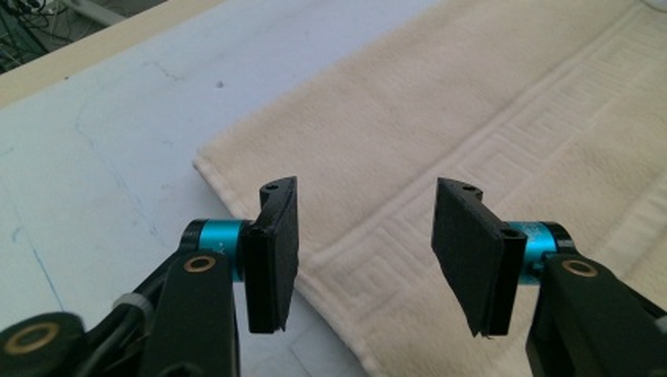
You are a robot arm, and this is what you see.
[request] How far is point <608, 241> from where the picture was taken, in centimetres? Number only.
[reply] 17.1
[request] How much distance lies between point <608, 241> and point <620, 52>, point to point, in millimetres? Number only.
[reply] 168
